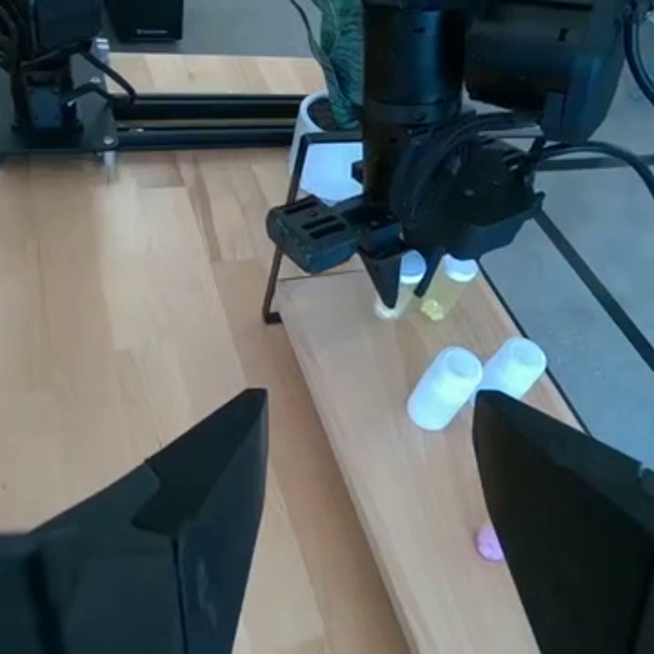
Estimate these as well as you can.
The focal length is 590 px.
<question>How far does the arm still need to advance before the fingertips are even with the white cap at (465, 273) in metres? Round it. Just the number.</question>
<answer>0.34</answer>
<question>What's the camera's distance to the yellowish bottle at (433, 306) in metres? Round it. Just the number.</question>
<answer>0.48</answer>
<question>Is the gripper lined up with the yellowish bottle at (433, 306) to within 0.05 meters?</question>
<answer>nope</answer>
<question>Please say if the white cap at (465, 273) is on the left or right of the tool.</question>
<answer>right</answer>
